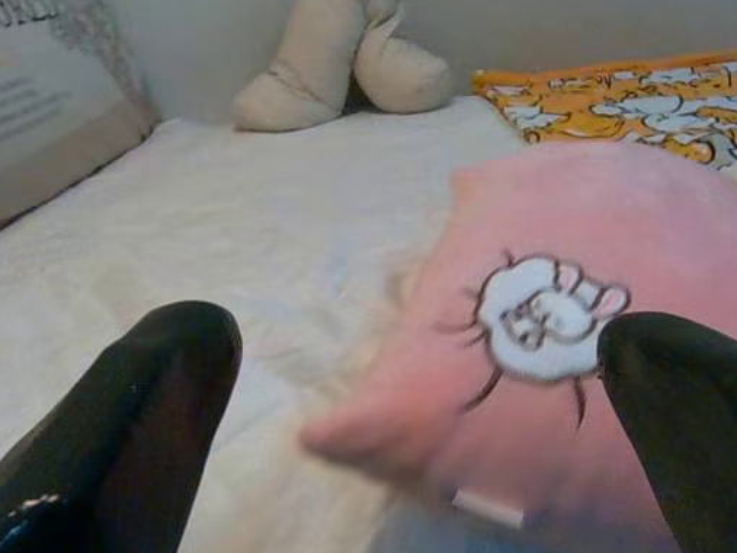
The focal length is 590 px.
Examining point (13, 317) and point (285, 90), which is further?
point (285, 90)

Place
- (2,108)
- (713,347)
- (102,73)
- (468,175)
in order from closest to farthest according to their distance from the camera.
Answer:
(713,347) < (468,175) < (2,108) < (102,73)

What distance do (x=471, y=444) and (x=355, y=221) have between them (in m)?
0.522

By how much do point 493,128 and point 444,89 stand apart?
232 millimetres

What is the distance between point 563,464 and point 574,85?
1.219 meters

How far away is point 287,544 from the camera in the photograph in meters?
0.353

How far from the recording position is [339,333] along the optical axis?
504 millimetres

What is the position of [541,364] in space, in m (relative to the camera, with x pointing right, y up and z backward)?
(0.077, -0.039, -0.257)

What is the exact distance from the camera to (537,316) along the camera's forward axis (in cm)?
27.7

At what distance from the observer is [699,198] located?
0.348 m

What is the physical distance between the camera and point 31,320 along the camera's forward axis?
0.602 meters

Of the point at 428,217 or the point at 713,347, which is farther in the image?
the point at 428,217

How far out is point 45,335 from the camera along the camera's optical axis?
57.1 centimetres

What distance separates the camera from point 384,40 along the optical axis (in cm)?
123.1

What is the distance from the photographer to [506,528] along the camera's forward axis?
0.774 feet

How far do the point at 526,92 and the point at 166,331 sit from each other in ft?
4.254

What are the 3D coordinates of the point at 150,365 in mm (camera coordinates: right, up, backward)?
(-28, -12, -76)

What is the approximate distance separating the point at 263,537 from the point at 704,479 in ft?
1.083

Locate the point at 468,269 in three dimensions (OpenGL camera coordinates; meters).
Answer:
(0.054, 0.004, -0.315)

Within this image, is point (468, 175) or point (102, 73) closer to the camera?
point (468, 175)

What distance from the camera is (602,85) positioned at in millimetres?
1250

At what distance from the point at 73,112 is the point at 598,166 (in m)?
1.012

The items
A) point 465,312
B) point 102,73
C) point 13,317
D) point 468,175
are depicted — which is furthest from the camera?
point 102,73
